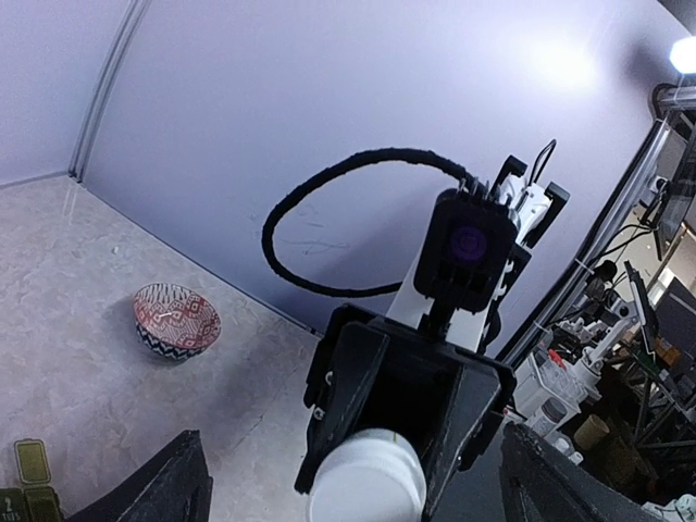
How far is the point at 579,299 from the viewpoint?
654 millimetres

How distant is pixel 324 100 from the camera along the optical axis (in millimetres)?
629

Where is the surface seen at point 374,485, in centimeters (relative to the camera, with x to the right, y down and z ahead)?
(0.6, 5.3, 8.0)

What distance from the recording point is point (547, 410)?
64.9cm

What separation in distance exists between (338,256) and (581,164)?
1.600 ft

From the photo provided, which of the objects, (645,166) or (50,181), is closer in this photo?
(645,166)

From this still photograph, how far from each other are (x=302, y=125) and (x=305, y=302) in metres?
0.338

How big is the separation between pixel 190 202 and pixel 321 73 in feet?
1.166

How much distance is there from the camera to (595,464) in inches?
94.43

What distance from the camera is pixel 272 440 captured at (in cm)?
42.0

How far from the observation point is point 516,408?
78.8cm

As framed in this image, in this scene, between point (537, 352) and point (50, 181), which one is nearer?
point (50, 181)

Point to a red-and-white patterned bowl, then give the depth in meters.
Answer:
(176, 319), 0.484 meters

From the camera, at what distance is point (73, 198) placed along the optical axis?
60.0 centimetres

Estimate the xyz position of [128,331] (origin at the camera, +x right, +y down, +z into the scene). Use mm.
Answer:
(-286, 90, 438)

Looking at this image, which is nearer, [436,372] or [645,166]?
[436,372]

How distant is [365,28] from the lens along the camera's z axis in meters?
0.579

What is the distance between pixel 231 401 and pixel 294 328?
22.9 cm
